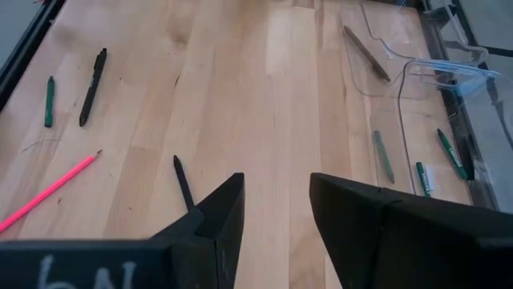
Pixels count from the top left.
left or right from the jaws to the black pen at (x=102, y=56) = left
in-plane offset from the tool axis to the pink pencil at (x=14, y=217) (centimetres) = left by 30.4, down by 13.7
the black pencil at (x=180, y=175) left/right of gripper = left
vertical TCP jog to the black pen at (x=102, y=56) in wrist frame (centimetres) = up by 4.0
gripper advance to level with the black pen at (x=102, y=56) (centimetres) = 35.4
